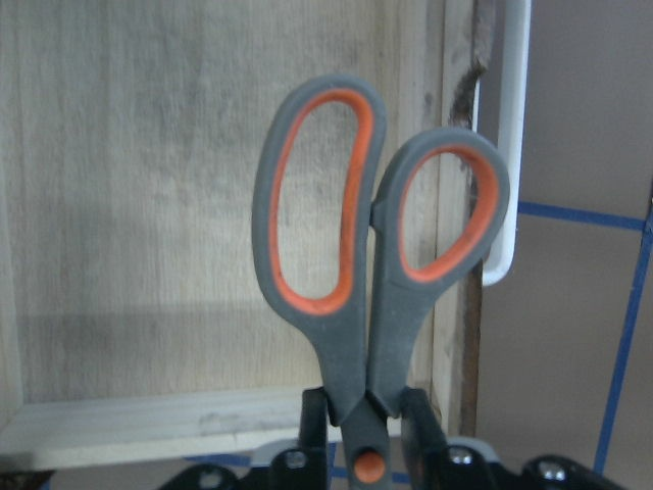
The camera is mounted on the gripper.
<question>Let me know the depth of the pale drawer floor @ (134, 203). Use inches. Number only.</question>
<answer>9.9</answer>
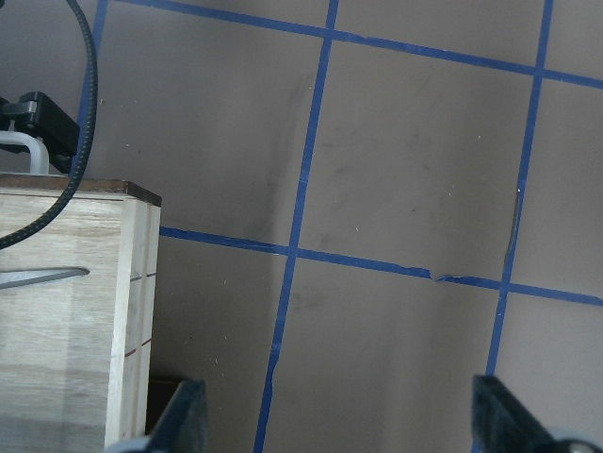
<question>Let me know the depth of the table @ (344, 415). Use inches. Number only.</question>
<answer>18.6</answer>
